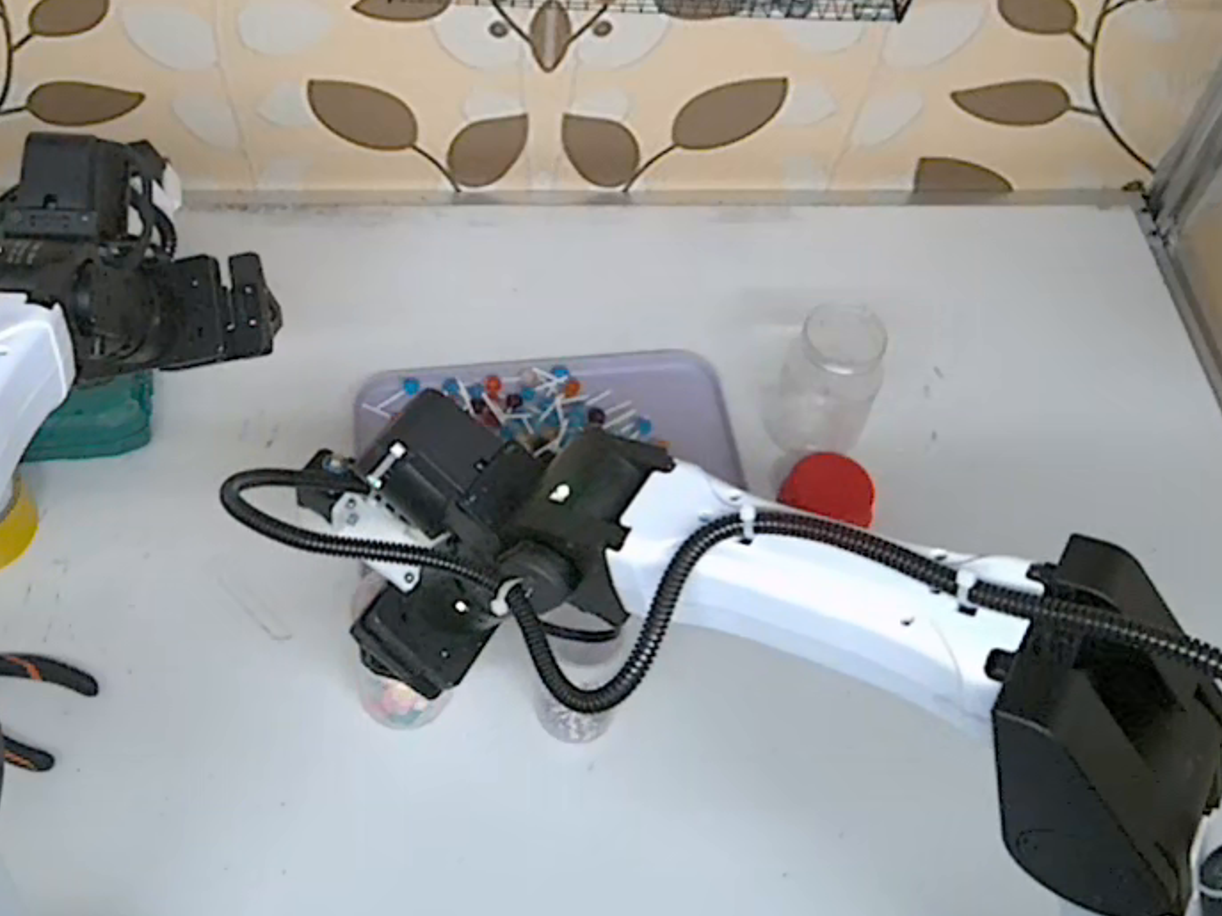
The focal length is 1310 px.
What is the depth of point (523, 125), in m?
1.20
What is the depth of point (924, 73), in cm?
115.6
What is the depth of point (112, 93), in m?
1.18
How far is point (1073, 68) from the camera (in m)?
1.15
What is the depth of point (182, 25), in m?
1.12
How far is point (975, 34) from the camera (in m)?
1.12
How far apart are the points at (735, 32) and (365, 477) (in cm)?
62.4
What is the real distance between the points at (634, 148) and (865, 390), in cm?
34.9
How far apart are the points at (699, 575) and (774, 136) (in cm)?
72.7
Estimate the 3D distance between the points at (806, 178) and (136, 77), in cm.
62.6
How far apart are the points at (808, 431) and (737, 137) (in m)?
0.30
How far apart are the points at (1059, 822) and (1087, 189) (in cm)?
91.0
